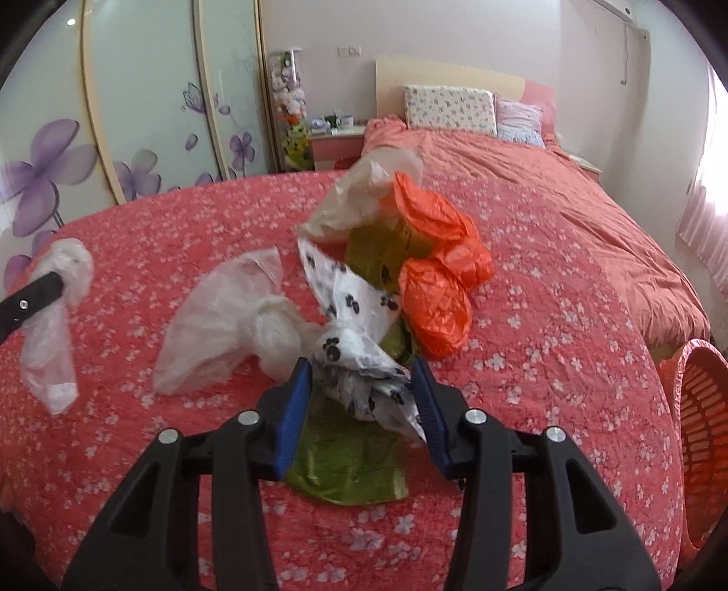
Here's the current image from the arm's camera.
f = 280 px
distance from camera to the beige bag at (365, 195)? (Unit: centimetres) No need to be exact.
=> 19 cm.
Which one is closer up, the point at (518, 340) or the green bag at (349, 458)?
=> The green bag at (349, 458).
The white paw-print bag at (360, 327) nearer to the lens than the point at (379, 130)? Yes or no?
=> Yes.
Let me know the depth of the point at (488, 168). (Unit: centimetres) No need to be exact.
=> 114 cm.
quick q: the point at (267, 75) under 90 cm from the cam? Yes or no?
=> No.
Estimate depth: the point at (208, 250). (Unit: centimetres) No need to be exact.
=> 24 cm.
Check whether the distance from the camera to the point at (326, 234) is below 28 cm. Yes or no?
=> Yes.
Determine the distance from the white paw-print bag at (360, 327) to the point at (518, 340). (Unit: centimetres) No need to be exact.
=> 11 cm.
